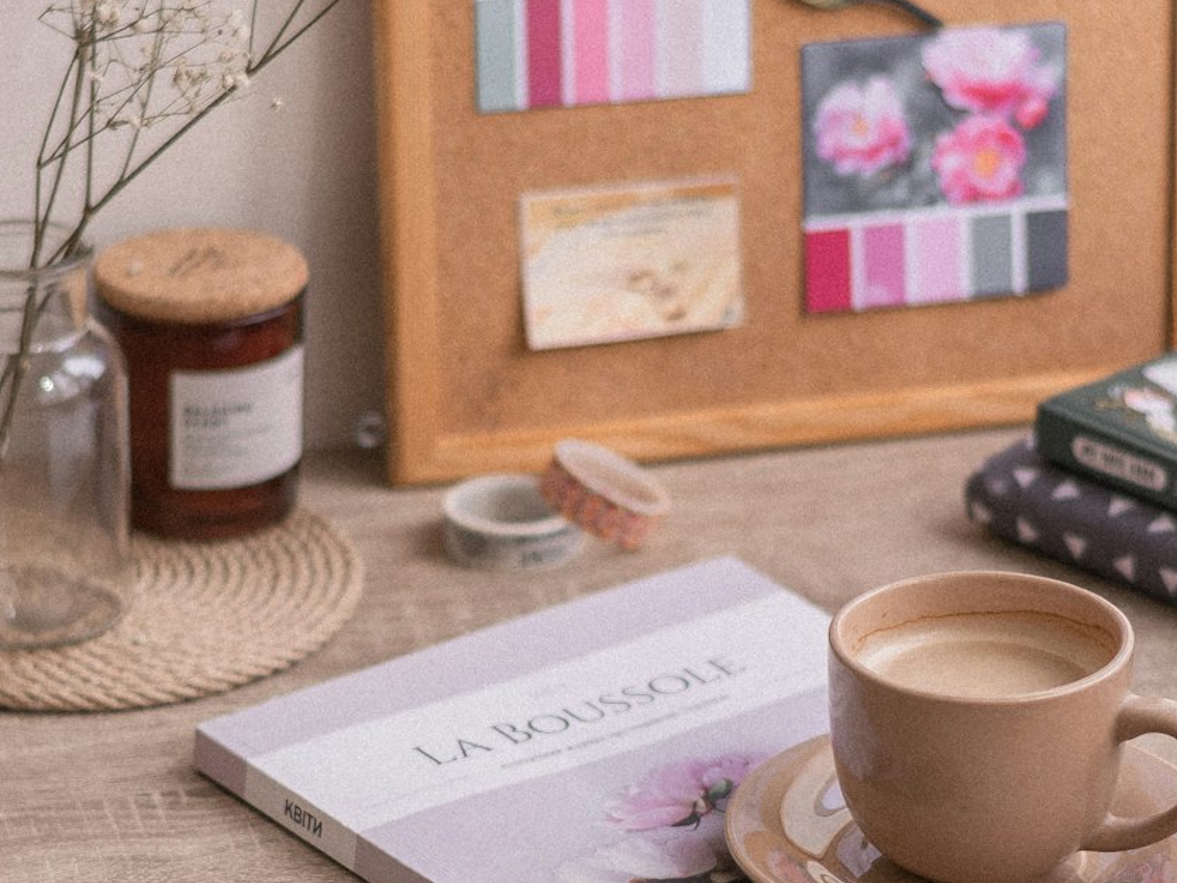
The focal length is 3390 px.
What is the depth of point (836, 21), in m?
1.335
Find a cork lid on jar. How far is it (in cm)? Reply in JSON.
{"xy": [199, 275], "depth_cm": 126.1}
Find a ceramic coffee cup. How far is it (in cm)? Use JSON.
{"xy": [997, 727], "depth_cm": 97.9}
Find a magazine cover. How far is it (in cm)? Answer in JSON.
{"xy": [649, 879], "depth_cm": 103.8}
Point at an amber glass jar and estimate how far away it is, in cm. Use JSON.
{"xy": [210, 375], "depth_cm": 125.1}
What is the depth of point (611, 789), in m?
1.085
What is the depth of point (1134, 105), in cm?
138.2
